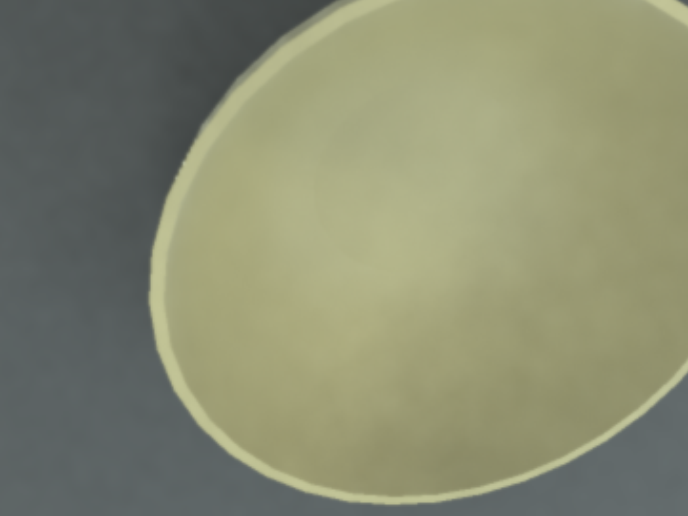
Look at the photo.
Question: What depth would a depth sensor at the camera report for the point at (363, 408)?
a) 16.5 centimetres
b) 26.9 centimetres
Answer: b

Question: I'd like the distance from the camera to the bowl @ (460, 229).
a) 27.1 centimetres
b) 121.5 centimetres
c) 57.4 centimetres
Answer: a

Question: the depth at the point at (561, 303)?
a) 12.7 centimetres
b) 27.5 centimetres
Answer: b

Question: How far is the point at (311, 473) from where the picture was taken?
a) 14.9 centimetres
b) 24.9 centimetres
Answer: b

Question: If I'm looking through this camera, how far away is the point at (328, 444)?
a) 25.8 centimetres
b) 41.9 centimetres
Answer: a

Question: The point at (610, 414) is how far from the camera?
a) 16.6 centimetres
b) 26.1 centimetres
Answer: b

